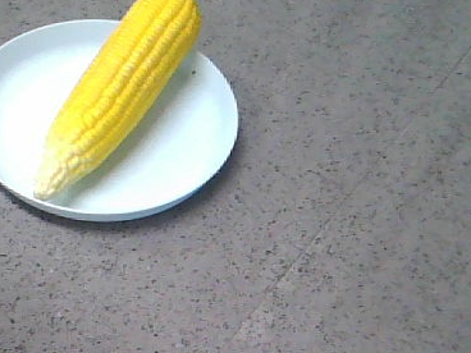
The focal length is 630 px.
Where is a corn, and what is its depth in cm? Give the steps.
Pixel: (120, 83)
Opposite edges: (84, 75), (143, 116)
Size in the image = √((143 - 84)² + (116 - 75)²) = 72 px
Physical size ≈ 4.5 cm
Depth = focal length × physical size / size in the image = 630 × 4.5 / 72 = 39.4 cm
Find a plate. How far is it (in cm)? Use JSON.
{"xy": [18, 88], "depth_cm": 45.3}
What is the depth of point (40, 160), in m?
0.384
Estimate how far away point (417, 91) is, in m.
0.488
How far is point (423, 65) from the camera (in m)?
0.507
